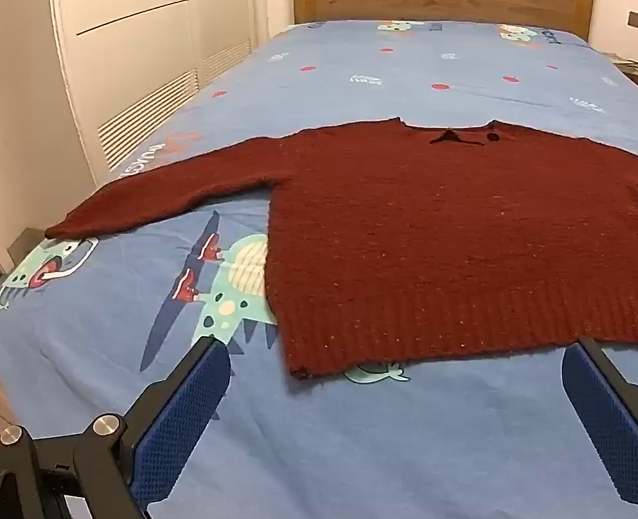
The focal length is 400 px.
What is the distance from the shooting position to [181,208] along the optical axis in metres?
0.472

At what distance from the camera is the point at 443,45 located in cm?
114.7

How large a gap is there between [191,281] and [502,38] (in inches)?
57.89

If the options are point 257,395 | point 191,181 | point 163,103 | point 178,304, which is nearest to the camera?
point 257,395

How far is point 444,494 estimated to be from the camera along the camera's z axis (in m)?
0.215

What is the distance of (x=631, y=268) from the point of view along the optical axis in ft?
0.975

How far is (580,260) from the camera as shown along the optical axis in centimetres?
31.3

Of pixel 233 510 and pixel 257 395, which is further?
pixel 257 395

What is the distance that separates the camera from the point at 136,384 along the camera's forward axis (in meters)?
0.310

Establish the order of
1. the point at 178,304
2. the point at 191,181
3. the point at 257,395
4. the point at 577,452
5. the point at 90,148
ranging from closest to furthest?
the point at 577,452
the point at 257,395
the point at 178,304
the point at 191,181
the point at 90,148

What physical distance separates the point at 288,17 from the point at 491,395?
1.971 metres

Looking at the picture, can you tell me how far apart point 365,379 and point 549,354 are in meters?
0.148

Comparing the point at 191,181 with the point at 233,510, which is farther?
the point at 191,181

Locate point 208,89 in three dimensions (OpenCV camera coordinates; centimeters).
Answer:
(-31.3, -44.1, 96.7)

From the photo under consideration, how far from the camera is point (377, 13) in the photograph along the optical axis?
5.152 feet

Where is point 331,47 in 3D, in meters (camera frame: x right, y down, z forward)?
(0.018, -0.700, 1.185)

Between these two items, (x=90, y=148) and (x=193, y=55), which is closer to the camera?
(x=90, y=148)

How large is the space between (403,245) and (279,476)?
0.743 ft

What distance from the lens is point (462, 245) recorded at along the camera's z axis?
34.6 centimetres

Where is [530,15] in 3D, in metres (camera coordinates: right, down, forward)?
(0.938, -1.133, 1.379)

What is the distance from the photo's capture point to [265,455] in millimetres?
254

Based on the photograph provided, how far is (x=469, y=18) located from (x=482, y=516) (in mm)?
1889

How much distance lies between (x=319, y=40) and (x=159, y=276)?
1.212 metres
